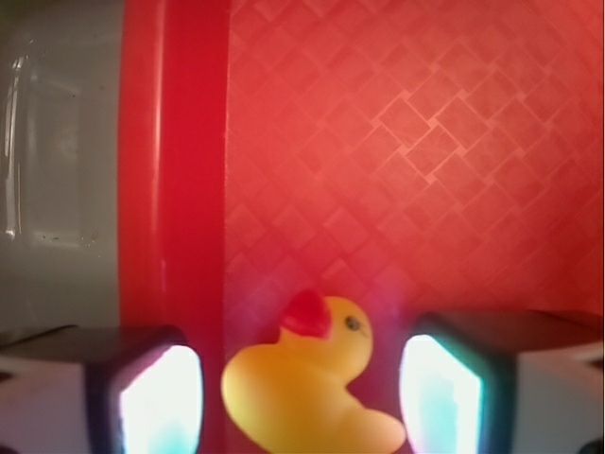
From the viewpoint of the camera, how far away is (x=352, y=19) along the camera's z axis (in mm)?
84

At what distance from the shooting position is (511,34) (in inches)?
3.09

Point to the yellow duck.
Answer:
[308,383]

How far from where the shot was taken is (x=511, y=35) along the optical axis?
0.257ft

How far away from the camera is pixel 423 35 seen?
3.15 inches

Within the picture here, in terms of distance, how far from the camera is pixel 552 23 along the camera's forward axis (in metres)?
0.077

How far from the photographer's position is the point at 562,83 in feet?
0.241

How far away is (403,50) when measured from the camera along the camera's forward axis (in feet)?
0.264

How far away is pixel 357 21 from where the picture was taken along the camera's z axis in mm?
83
